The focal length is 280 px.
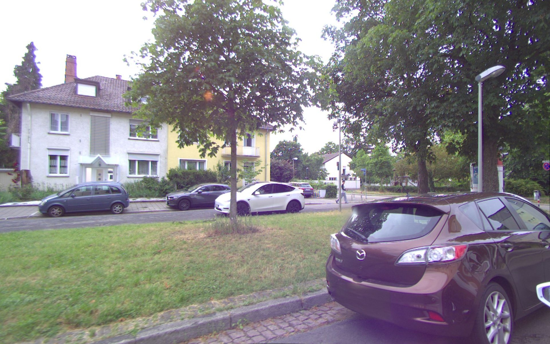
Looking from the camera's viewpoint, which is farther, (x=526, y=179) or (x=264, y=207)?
(x=526, y=179)

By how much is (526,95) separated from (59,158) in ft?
100

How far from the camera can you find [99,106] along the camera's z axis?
21379 millimetres

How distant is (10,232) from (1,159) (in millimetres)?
29573

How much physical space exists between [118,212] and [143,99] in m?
10.2

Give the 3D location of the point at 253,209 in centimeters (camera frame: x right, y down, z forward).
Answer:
(-112, 161, 1337)

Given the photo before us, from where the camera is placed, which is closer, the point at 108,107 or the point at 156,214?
the point at 156,214

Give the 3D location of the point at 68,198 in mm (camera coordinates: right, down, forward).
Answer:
(-10457, 1196, 14158)

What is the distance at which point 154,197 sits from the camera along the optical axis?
2110 centimetres

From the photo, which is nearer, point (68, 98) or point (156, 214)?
point (156, 214)

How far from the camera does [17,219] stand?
41.1 feet

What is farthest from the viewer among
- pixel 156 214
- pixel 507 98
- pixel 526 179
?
pixel 526 179

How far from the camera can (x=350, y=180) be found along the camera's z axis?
66212 millimetres

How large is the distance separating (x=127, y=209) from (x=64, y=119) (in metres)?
10.4

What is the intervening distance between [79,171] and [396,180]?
42.8 metres

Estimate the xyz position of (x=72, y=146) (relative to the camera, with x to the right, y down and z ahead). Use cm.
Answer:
(-1517, -194, 2088)

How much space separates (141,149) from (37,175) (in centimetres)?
693

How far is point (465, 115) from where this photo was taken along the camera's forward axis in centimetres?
1002

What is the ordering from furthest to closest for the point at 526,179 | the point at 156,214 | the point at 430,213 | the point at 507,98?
the point at 526,179 → the point at 156,214 → the point at 507,98 → the point at 430,213

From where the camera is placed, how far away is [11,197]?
17.6 m

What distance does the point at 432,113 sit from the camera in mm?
9927

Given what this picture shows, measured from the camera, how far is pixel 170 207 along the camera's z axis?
17390 millimetres

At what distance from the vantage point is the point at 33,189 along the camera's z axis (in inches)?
725
